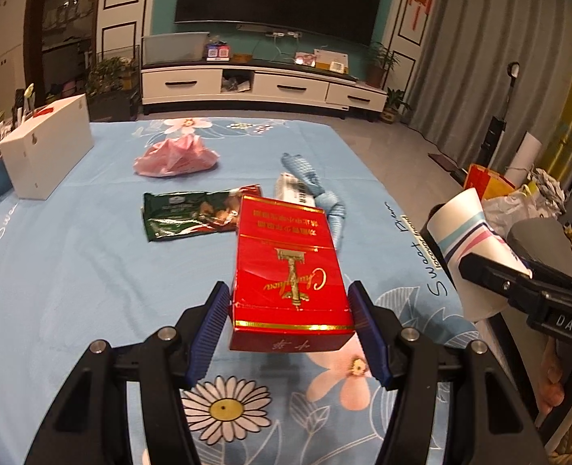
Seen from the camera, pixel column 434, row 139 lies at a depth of 2.10 m.
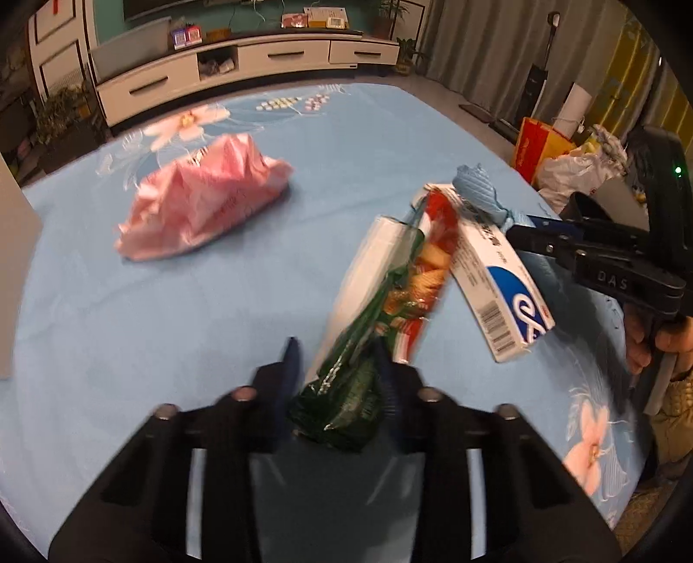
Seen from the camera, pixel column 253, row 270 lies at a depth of 0.15 m.
